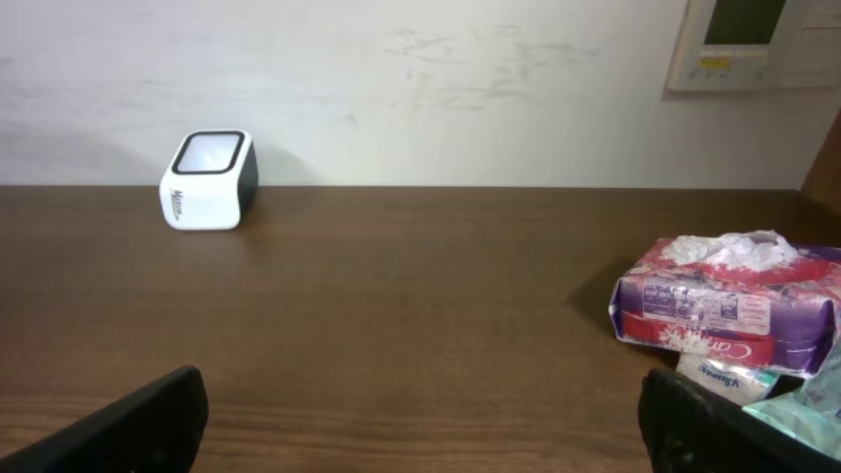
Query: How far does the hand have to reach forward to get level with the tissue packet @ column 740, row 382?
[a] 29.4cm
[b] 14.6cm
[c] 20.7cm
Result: [b]
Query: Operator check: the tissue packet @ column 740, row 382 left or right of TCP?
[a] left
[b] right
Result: [b]
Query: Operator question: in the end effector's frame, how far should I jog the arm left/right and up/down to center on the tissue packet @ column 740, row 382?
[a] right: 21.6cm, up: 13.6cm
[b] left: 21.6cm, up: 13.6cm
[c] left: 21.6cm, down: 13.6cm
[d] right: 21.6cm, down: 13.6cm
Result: [d]
